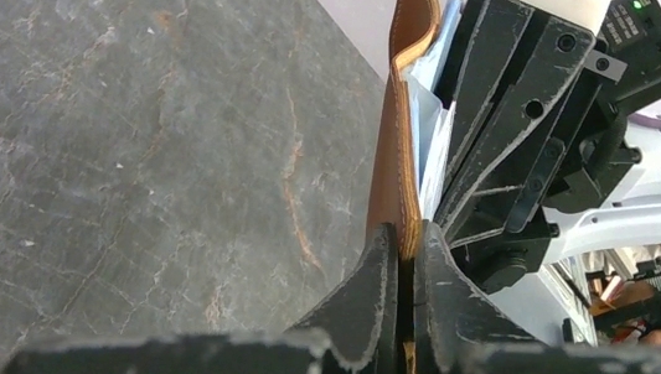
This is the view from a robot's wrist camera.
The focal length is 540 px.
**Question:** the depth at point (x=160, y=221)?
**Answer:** It's roughly 34.5cm from the lens.

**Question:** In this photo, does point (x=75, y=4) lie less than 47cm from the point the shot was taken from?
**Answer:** Yes

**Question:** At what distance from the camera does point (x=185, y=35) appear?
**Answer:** Maybe 43.7cm.

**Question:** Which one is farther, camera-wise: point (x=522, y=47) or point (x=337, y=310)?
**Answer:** It's point (x=522, y=47).

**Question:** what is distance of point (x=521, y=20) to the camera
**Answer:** 22.0cm from the camera.

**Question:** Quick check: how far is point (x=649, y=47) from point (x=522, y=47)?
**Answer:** They're about 10.5cm apart.

